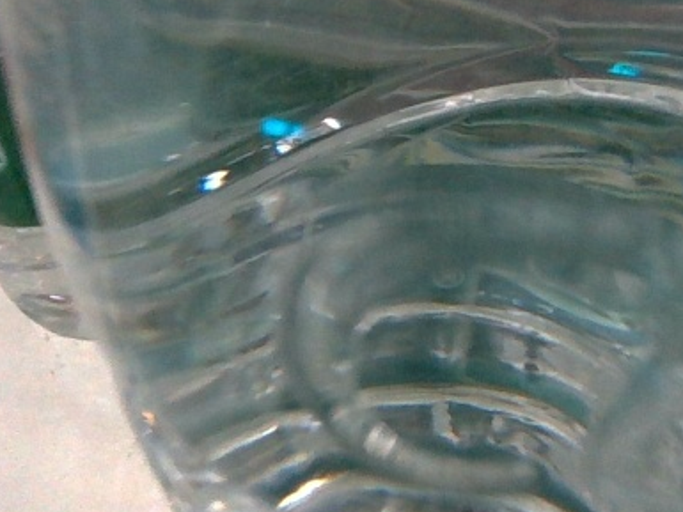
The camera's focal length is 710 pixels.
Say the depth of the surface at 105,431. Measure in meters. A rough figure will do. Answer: It's 0.24 meters away.
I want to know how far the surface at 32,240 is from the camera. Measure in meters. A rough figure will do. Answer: Close to 0.22 meters.
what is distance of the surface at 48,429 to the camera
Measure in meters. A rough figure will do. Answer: 0.24 meters.
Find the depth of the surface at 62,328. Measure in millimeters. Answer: Looks like 259 millimeters.
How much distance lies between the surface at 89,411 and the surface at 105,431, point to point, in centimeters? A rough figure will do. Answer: Looks like 1 centimeter.
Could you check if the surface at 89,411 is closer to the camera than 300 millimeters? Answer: Yes
